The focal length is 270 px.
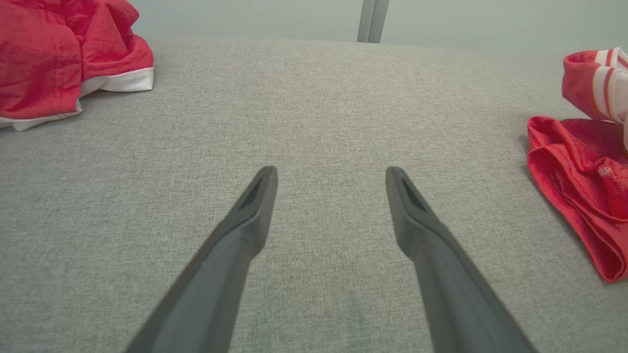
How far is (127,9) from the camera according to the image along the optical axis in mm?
250

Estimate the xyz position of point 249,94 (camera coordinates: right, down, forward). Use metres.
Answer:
(-0.063, -0.080, 0.261)

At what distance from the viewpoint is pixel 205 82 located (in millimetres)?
270

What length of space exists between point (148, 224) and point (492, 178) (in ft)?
0.810

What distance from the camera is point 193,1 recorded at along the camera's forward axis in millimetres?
582

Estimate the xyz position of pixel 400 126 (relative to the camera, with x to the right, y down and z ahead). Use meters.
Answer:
(0.079, -0.046, 0.244)

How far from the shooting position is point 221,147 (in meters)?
0.211

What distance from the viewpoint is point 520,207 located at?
7.69 inches

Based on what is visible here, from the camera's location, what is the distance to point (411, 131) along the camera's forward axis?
0.241 m

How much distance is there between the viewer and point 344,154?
216mm

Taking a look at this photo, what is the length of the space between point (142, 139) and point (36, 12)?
0.143m

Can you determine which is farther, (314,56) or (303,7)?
(303,7)

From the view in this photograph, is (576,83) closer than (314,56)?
Yes

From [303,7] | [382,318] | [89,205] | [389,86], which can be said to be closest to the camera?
[382,318]

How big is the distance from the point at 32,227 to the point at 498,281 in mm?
282

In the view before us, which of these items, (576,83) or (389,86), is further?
(389,86)

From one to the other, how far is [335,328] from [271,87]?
21.9 cm

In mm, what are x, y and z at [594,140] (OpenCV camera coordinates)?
(231, -29, 205)

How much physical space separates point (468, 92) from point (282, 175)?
24.4cm

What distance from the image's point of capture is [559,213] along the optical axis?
0.639 ft

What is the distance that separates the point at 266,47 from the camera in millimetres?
343

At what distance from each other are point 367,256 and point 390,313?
32 millimetres

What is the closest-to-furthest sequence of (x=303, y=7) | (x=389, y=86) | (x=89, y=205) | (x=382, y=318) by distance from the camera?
(x=382, y=318) < (x=89, y=205) < (x=389, y=86) < (x=303, y=7)
